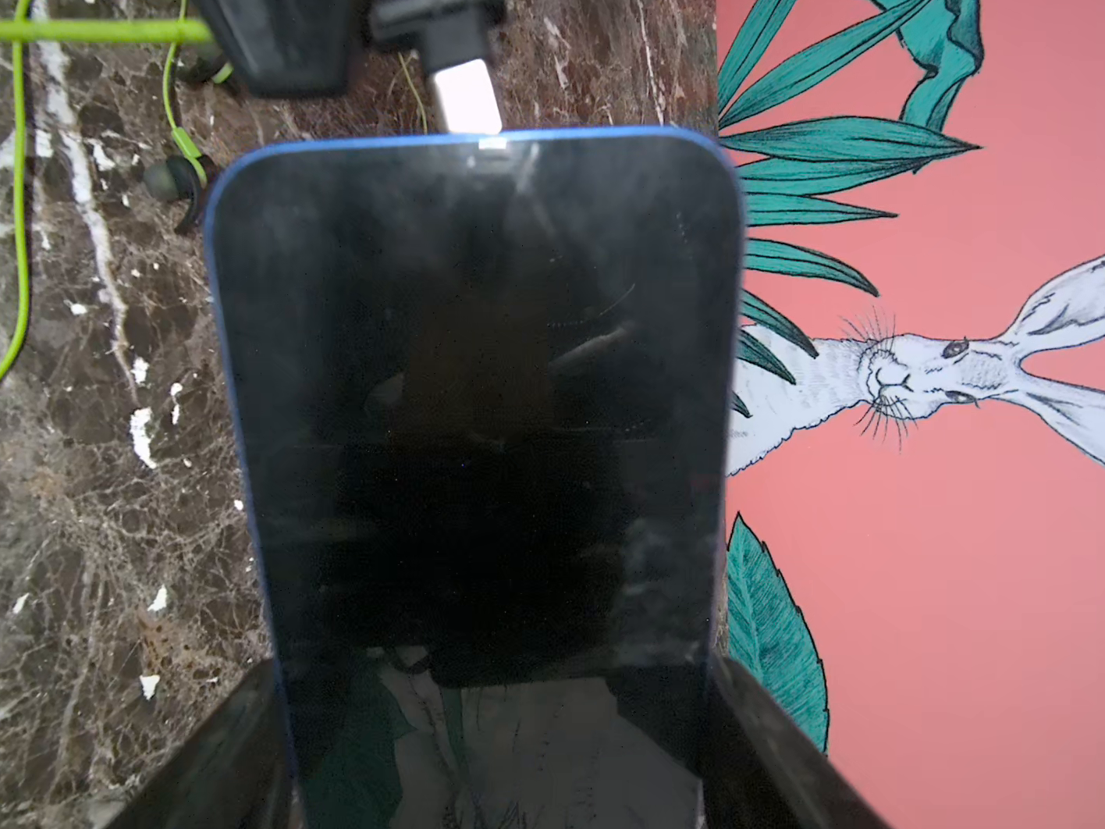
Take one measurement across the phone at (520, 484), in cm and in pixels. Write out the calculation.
Physical span ≈ 6.9 cm
Opposite edges: (247, 486), (722, 483)
Span in pixels = √((722 − 247)² + (486 − 483)²) = 475 px
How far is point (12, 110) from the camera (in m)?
0.178
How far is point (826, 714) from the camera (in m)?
0.450
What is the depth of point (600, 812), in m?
0.090
